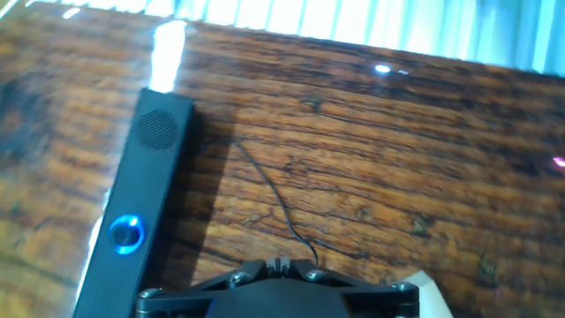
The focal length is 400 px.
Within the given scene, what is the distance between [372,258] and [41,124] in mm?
440

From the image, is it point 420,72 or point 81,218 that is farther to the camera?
point 81,218

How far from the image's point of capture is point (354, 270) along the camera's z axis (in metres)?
0.43

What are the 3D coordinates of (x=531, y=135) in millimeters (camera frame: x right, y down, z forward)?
(258, -21, 419)

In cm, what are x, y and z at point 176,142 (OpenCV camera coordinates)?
(-11.4, -1.3, 41.8)

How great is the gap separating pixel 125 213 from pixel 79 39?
9.96 inches

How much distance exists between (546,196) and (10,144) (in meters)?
0.63

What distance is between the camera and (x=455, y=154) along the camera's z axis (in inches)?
16.87

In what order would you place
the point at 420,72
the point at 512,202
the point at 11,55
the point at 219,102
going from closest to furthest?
the point at 512,202 < the point at 420,72 < the point at 219,102 < the point at 11,55

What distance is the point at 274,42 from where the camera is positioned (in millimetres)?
476

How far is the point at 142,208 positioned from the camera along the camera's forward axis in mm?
415

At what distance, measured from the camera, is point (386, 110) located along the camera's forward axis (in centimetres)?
44.6

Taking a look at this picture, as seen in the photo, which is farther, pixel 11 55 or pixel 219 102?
pixel 11 55

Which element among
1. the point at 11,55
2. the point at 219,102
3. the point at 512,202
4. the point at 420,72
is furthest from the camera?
the point at 11,55

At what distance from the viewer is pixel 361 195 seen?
0.44 m

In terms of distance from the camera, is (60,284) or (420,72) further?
(60,284)

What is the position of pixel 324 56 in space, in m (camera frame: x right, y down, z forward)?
(0.046, -0.115, 0.465)

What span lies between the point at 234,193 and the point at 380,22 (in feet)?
0.85

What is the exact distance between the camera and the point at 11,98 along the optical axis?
523mm

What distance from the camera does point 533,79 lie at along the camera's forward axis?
425 mm

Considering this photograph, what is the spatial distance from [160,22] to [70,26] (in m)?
0.12

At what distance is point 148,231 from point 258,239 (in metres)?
0.12

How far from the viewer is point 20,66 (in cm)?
52.7
